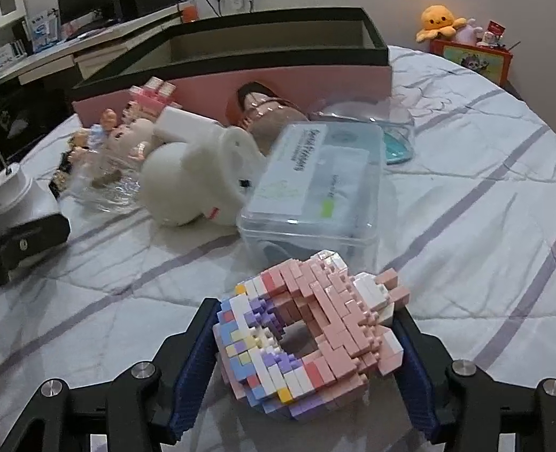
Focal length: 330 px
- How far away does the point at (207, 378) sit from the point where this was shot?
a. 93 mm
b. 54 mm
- a. 93 mm
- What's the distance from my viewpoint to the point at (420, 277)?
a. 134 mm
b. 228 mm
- a. 134 mm
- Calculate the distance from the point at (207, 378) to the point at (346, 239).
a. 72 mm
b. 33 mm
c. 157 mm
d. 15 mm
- a. 72 mm
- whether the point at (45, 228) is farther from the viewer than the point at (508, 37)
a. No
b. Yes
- a. No
